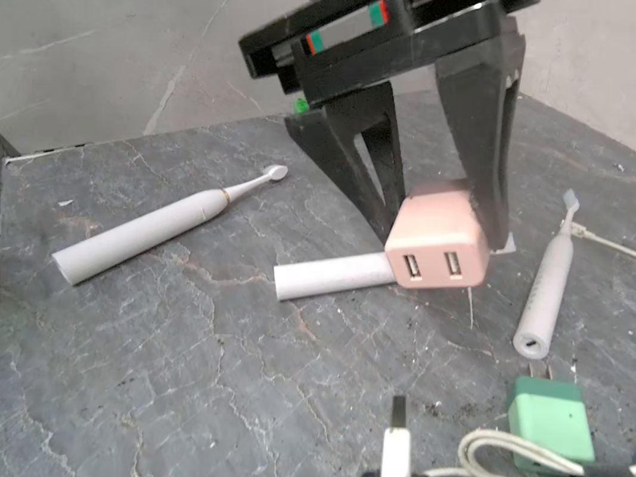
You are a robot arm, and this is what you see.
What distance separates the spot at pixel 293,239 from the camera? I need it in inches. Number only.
15

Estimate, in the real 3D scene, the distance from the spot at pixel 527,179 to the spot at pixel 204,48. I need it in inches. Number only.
17

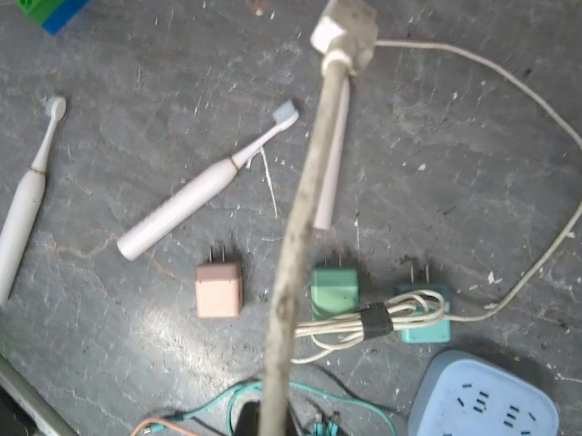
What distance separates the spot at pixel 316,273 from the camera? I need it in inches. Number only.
13

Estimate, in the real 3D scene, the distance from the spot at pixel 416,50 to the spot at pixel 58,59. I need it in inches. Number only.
14

